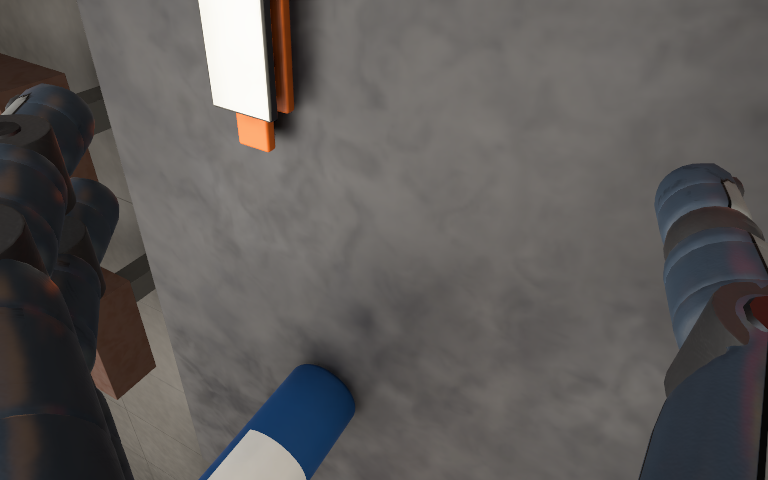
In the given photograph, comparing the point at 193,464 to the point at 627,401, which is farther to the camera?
the point at 193,464

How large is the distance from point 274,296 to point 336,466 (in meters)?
0.212

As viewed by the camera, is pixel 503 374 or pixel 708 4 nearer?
pixel 708 4

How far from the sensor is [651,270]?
25.7 cm

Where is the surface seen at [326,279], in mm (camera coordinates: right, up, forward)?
(-42, -29, 379)

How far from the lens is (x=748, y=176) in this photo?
0.707ft

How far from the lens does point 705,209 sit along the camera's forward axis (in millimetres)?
108

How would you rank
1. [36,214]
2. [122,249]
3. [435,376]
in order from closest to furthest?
[36,214]
[435,376]
[122,249]

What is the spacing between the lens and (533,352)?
0.321m

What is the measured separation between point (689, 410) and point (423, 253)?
255 mm

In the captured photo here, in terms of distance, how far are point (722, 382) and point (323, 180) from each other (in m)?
0.280

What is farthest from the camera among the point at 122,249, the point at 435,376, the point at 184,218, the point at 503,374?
the point at 122,249

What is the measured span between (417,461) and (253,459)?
14.9 centimetres

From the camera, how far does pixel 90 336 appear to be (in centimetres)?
9.3

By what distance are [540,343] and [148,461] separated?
4104 millimetres

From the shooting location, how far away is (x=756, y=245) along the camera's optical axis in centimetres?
9.5

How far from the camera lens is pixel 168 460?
11.379ft

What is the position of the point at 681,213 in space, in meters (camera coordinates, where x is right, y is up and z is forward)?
(0.065, 0.006, 0.113)

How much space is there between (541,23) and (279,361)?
14.13 inches

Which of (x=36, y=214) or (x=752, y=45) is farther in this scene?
(x=752, y=45)

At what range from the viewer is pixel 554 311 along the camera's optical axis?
11.70 inches

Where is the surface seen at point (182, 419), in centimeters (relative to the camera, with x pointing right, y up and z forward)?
(-115.5, -102.9, 297.1)

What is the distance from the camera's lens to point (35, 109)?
0.101 metres
